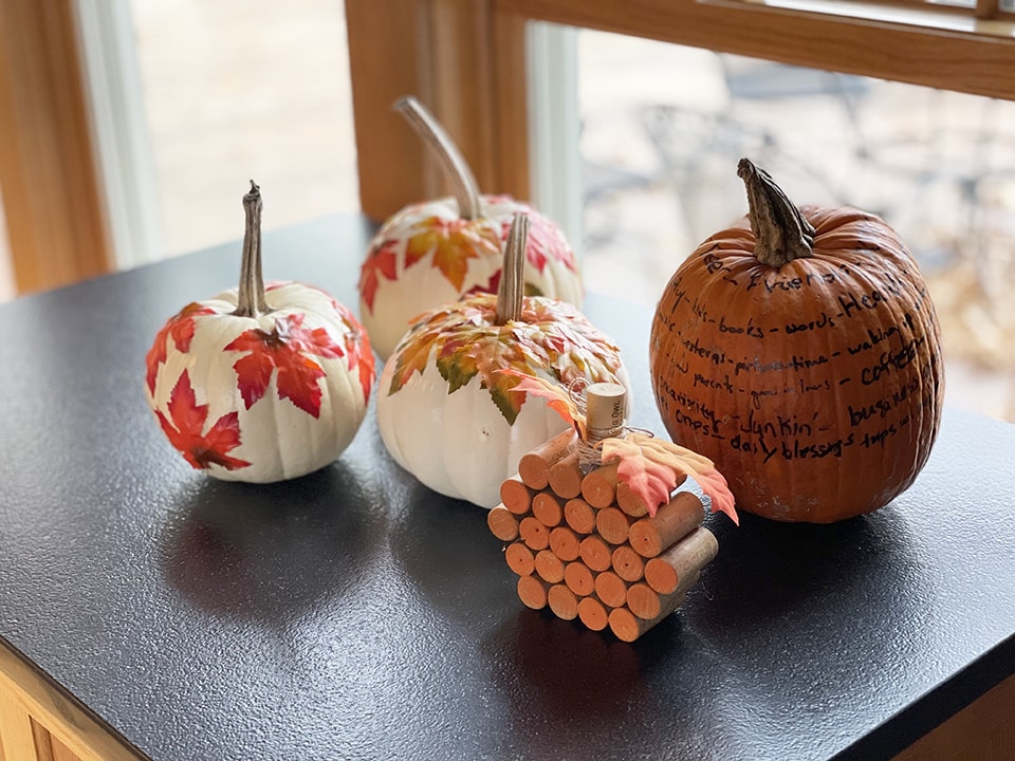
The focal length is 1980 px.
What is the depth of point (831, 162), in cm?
215.9
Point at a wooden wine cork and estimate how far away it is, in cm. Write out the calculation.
Position in the image: (635, 624)
Opposite edges: (610, 630), (682, 601)
Span in the image = sqrt((682 - 610)^2 + (630 - 601)^2) = 78 px
Physical span ≈ 5.2 cm
Distance from the camera = focal length * physical span / span in the image = 1980 * 5.2 / 78 = 132.0 cm
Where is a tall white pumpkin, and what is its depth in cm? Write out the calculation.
Position in the image: (453, 247)
Opposite edges: (360, 279), (550, 220)
Span in the image = sqrt((550 - 360)^2 + (279 - 220)^2) = 199 px
Physical span ≈ 17.0 cm
Distance from the camera = focal length * physical span / span in the image = 1980 * 17.0 / 199 = 169.1 cm
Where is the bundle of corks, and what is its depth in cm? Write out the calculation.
Position in the image: (597, 539)
Opposite edges: (502, 484), (686, 592)
Span in the image = sqrt((686 - 502)^2 + (592 - 484)^2) = 213 px
Physical span ≈ 14.2 cm
Distance from the camera = focal length * physical span / span in the image = 1980 * 14.2 / 213 = 132.0 cm
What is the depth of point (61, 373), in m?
1.780
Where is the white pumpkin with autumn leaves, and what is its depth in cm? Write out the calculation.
Position in the image: (261, 375)
Opposite edges: (208, 472), (310, 286)
Span in the image = sqrt((310 - 208)^2 + (472 - 286)^2) = 212 px
Physical span ≈ 16.2 cm
Distance from the camera = focal length * physical span / span in the image = 1980 * 16.2 / 212 = 151.3 cm
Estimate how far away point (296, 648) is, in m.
1.342
